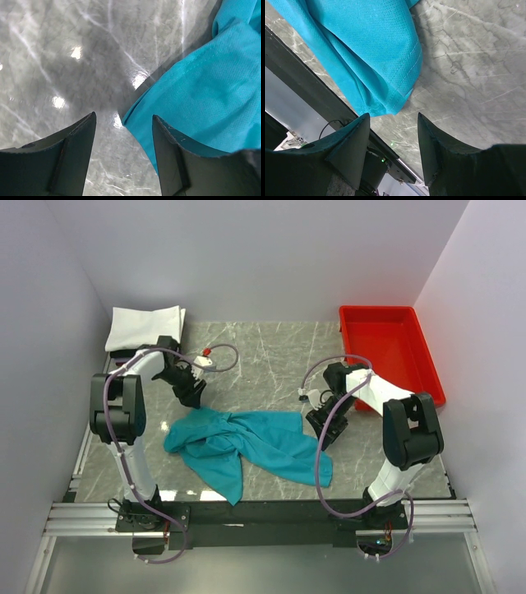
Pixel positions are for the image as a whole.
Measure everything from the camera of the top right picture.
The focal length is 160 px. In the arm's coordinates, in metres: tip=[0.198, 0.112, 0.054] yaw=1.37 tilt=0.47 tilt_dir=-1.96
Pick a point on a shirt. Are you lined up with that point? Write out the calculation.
Shirt: pixel (367, 53)
Spot straight below the gripper: (411, 88)
Error right in the image ≈ -0.036 m
Error up in the image ≈ 0.046 m
Image right, in the arm's axes = (cos(yaw), sin(yaw)) = (cos(1.37), sin(1.37)) = (0.199, 0.980)
Image up, in the arm's axes = (-sin(yaw), cos(yaw)) = (-0.980, 0.199)
Move = error right × image right + error up × image up = -0.036 × (0.199, 0.980) + 0.046 × (-0.980, 0.199) = (-0.052, -0.026) m
Goal = tip + move = (0.198, 0.112) + (-0.052, -0.026) = (0.146, 0.086) m
Length of the move = √((-0.052)² + (-0.026)²) = 0.058 m
Lined up (within 0.02 m)? 0.058 ≥ 0.02, so no
